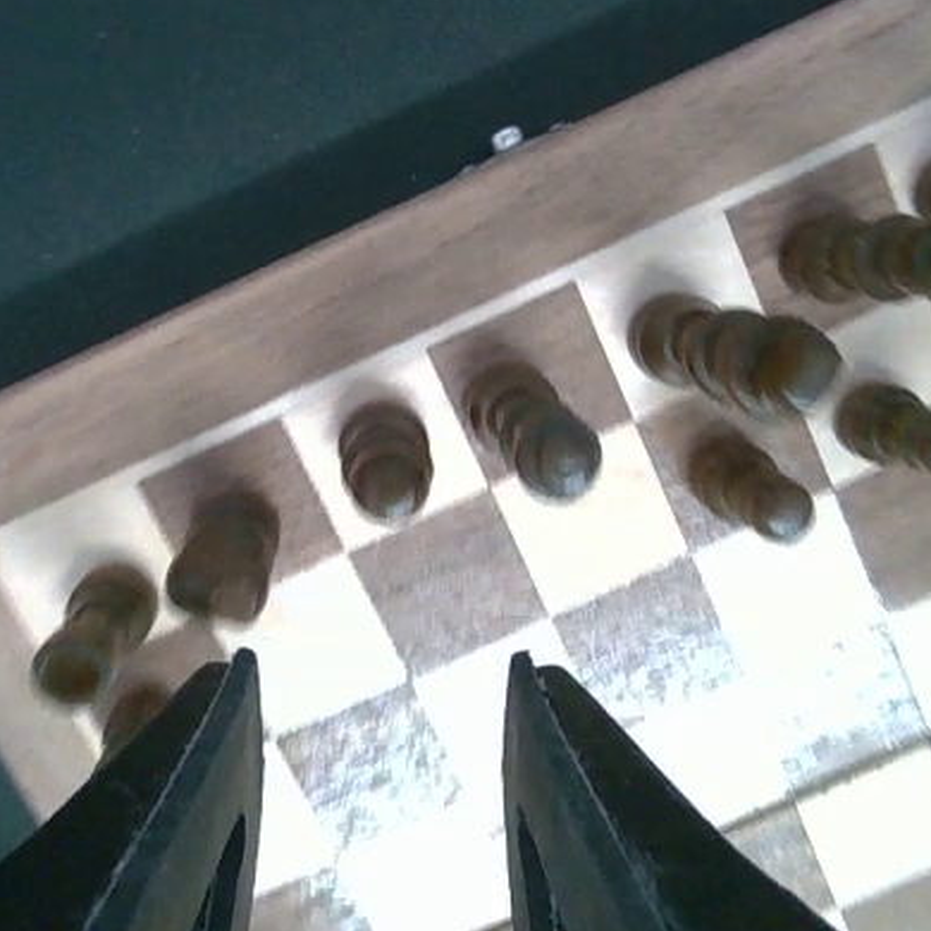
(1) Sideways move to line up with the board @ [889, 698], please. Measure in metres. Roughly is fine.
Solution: 0.10 m to the right, more or less.
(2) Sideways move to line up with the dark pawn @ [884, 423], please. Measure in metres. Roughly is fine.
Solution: 0.09 m to the right, more or less.
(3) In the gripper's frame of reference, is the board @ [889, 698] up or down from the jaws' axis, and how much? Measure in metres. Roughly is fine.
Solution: The gripper should go 0.07 m down.
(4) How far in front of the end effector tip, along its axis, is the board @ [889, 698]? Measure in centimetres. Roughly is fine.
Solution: About 7 cm along the axis.
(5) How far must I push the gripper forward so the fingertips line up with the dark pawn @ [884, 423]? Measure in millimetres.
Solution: Around 79 mm forward.
